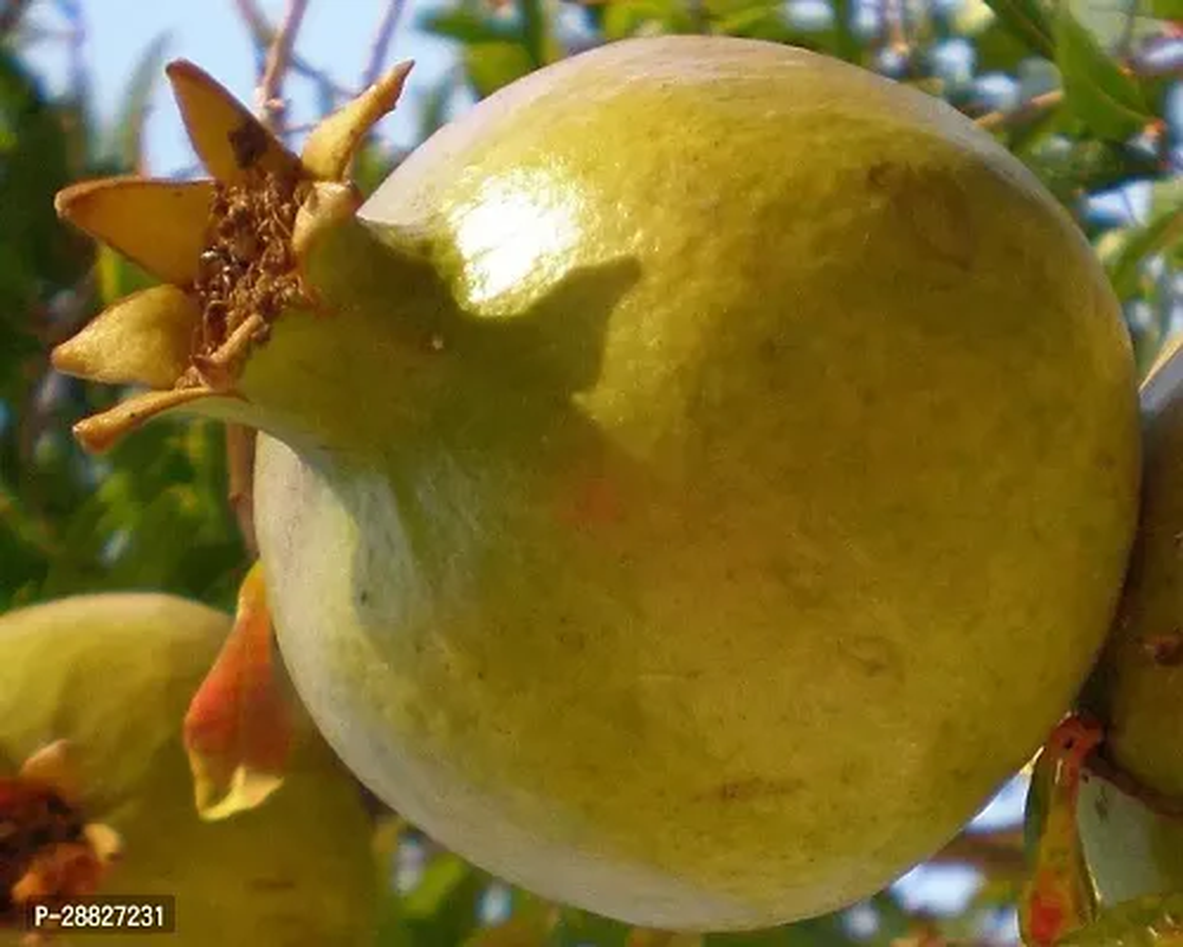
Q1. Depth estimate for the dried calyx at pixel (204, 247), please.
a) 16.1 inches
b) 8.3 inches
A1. b

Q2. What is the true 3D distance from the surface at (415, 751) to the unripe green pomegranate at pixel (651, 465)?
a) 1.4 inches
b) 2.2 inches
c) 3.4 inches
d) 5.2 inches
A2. a

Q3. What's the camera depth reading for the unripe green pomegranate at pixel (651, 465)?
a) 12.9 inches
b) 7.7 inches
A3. b

